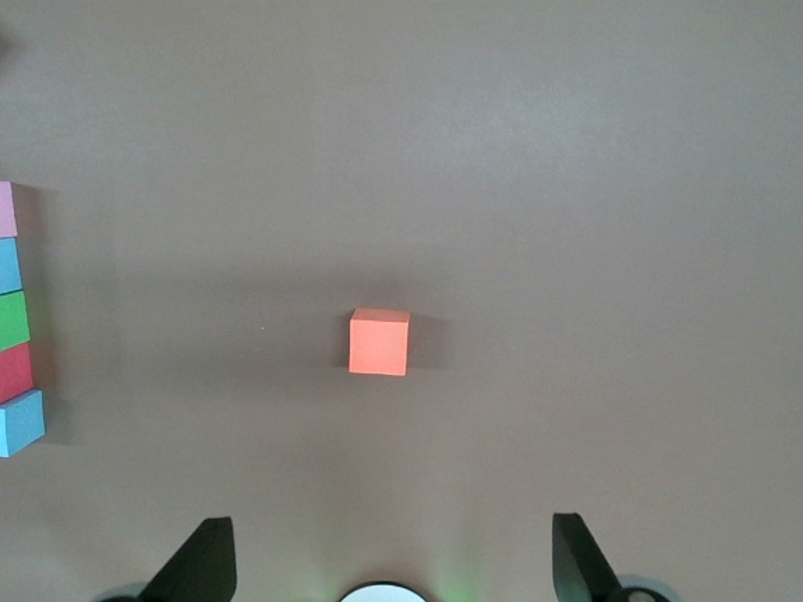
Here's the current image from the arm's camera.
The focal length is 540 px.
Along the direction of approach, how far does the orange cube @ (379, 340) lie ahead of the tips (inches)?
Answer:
16.5
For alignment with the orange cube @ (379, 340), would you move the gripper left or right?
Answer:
left
